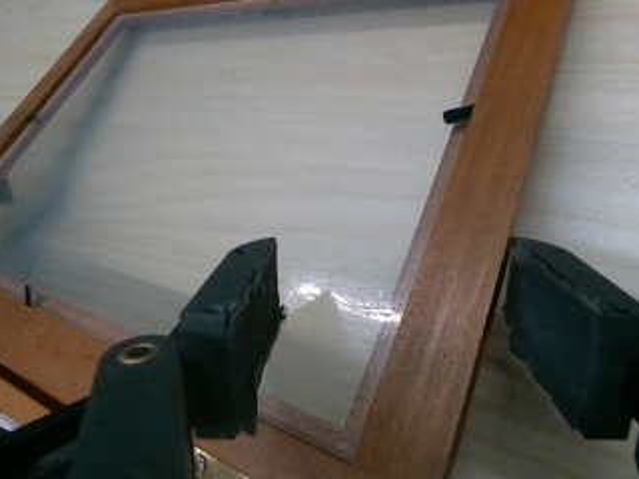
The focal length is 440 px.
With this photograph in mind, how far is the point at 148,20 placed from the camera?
0.891 ft

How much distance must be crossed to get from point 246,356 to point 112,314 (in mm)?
146

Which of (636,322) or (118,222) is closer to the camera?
(636,322)

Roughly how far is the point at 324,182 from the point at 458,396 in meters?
0.110

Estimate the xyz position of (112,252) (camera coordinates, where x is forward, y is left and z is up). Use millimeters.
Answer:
(213, 97, -6)

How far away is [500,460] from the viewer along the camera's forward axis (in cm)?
11.0

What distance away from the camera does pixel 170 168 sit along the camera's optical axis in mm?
214

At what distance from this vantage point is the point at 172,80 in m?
0.239

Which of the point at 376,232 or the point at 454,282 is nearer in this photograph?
the point at 454,282

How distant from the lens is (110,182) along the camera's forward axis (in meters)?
0.233

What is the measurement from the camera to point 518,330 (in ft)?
0.275

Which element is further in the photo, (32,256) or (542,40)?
(32,256)

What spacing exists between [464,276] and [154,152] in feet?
0.616

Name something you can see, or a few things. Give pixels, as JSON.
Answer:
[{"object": "clear glossy pane", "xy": [234, 150]}]

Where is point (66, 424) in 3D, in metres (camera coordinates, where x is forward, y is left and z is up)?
(0.068, 0.038, -0.028)

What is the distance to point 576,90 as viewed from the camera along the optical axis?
13.3 centimetres

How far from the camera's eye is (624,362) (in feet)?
0.203

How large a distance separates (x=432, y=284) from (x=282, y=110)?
0.132m
